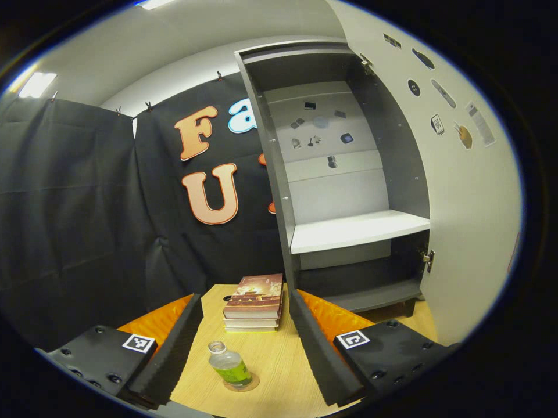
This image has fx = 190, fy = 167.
shallower of the spot at pixel 182,136 and the spot at pixel 117,210 - The spot at pixel 117,210
shallower of the spot at pixel 265,111 and the spot at pixel 352,175 - The spot at pixel 265,111
shallower of the spot at pixel 113,170 and the spot at pixel 143,164 - The spot at pixel 113,170
distance the spot at pixel 143,164 to the spot at pixel 352,175 - 1.075 m
distance camera to the spot at pixel 313,81 - 0.574 m
est. distance the spot at pixel 182,136 to the spot at pixel 117,210 - 0.577 m
